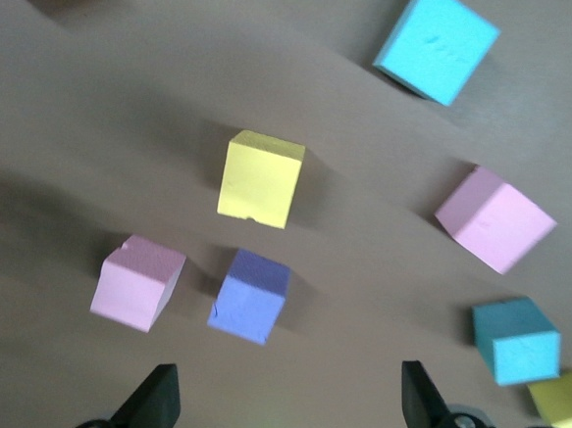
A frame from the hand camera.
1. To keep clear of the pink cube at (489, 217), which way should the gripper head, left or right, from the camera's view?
left
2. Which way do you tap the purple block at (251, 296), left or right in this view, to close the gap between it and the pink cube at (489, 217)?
right
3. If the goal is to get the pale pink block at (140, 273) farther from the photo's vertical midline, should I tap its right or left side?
right
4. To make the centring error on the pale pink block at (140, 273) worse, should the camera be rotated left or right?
right
